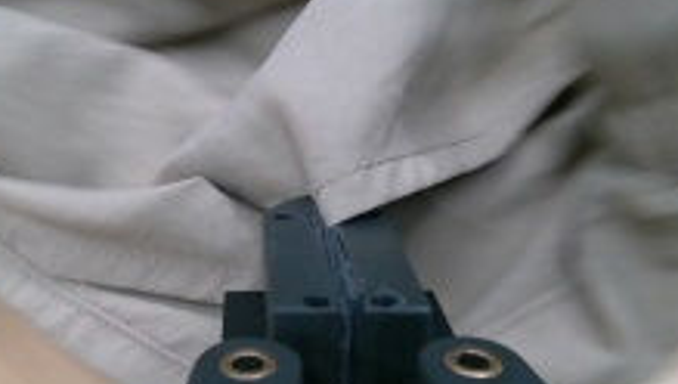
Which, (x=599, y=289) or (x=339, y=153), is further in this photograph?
(x=599, y=289)

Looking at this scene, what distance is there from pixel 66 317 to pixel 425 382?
0.09m

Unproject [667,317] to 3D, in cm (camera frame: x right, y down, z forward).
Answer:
(7.0, 2.7, 15.2)

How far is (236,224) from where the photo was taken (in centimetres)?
13.4

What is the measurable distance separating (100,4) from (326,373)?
0.13 metres

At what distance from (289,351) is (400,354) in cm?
1.5

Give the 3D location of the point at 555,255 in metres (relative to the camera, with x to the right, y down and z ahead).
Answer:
(0.048, 0.014, 0.156)

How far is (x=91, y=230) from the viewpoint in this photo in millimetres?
136

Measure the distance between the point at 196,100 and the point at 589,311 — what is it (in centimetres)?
10.0

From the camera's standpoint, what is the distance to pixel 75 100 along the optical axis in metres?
0.15

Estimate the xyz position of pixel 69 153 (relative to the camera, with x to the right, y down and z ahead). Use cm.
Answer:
(-6.4, -0.9, 15.3)

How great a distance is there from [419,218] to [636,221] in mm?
49

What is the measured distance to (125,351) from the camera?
0.424 ft

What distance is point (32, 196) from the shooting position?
13.9cm

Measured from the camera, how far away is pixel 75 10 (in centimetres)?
17.2

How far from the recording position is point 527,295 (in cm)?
14.8

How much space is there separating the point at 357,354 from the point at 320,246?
0.067 feet

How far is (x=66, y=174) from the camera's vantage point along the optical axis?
15.3cm

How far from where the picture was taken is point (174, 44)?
189mm
